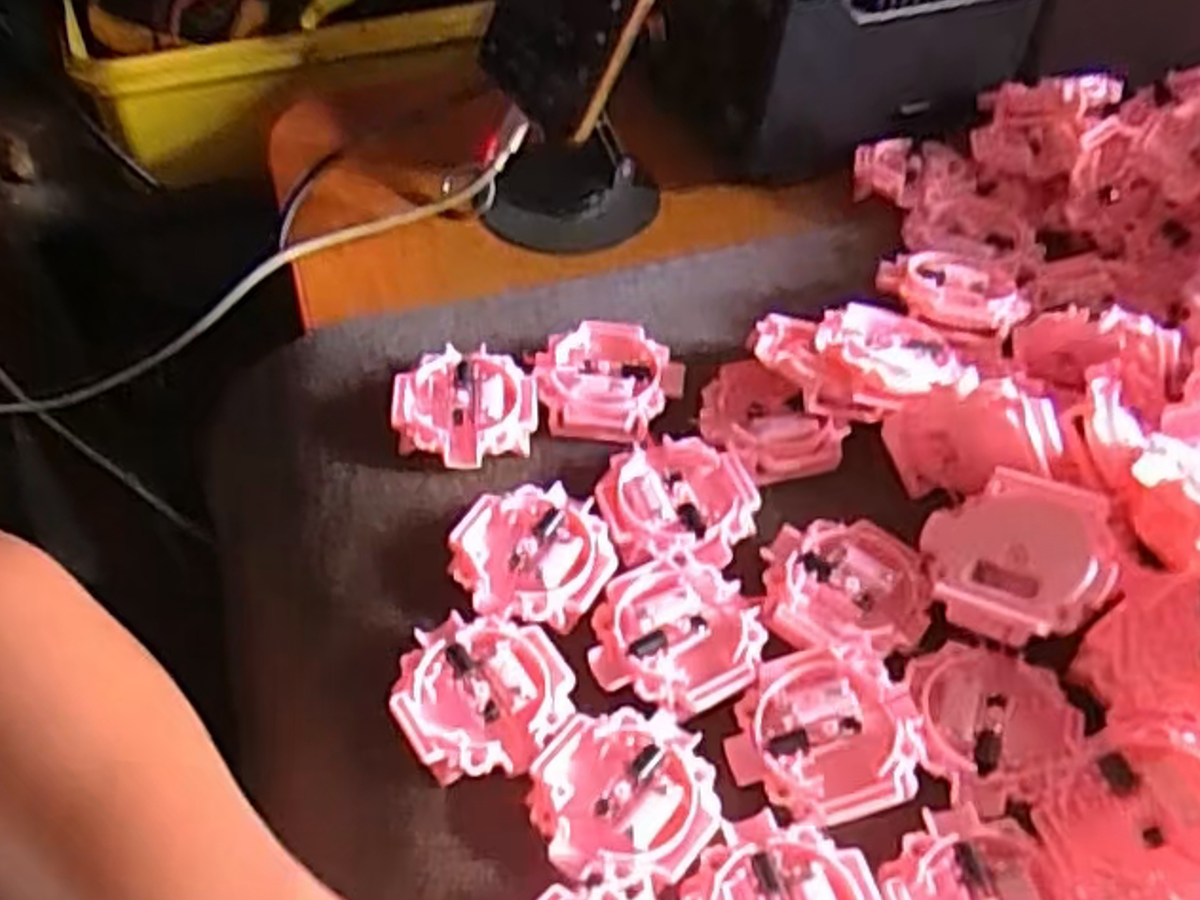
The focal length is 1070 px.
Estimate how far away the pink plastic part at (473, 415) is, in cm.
39.3
